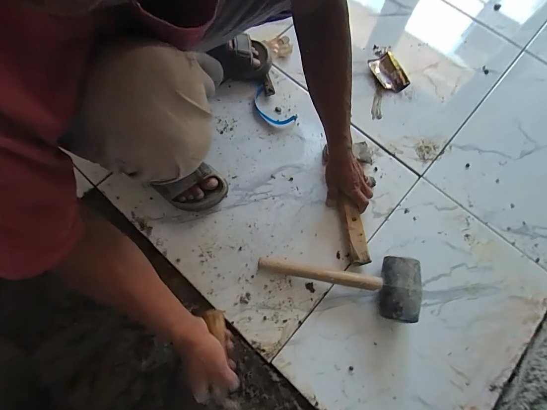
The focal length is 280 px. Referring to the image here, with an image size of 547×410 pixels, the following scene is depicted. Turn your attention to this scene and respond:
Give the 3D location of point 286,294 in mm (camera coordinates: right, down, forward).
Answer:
(26, 173, 547)

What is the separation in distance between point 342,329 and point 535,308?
392mm

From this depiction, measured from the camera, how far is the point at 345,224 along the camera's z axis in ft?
1.87

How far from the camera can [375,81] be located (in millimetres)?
705

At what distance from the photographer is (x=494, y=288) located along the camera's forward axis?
1.857 ft

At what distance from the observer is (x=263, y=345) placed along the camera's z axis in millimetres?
519

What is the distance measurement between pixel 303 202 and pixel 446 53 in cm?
59.2

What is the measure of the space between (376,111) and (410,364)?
54.6 cm

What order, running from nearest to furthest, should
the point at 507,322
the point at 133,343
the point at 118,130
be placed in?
the point at 118,130 < the point at 133,343 < the point at 507,322

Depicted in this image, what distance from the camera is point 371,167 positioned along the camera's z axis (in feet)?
2.10

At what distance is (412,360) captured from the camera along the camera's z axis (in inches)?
20.44

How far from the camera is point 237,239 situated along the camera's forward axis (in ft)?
1.90

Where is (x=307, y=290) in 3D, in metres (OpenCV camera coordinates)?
(0.065, 0.167, 0.549)

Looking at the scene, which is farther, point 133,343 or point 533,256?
point 533,256

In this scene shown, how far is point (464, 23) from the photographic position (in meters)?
0.79

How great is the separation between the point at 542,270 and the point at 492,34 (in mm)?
643

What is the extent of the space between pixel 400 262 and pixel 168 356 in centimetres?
44.2

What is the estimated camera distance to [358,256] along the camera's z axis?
0.54m

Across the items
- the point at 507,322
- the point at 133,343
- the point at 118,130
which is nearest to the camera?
the point at 118,130

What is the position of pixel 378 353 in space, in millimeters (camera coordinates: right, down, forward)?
(194, 274, 519)

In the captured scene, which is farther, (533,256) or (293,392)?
(533,256)

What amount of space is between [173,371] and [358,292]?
364mm

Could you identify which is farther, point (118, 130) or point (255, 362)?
point (255, 362)
